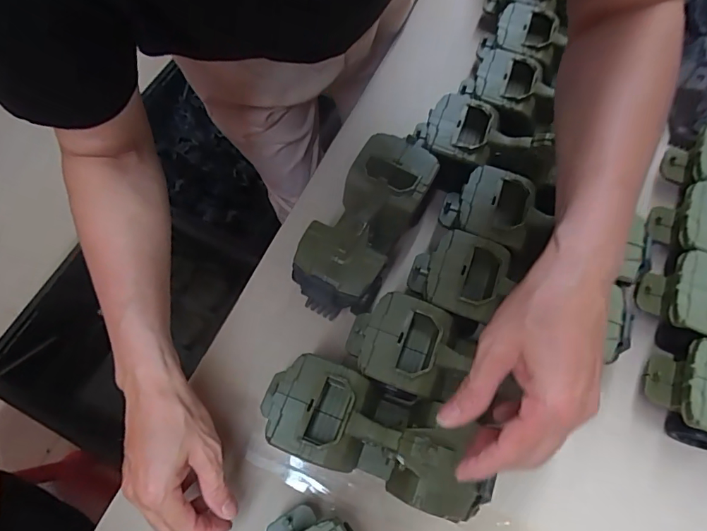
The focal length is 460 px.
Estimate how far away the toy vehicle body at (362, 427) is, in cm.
39.7
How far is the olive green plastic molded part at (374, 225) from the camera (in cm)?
46.9
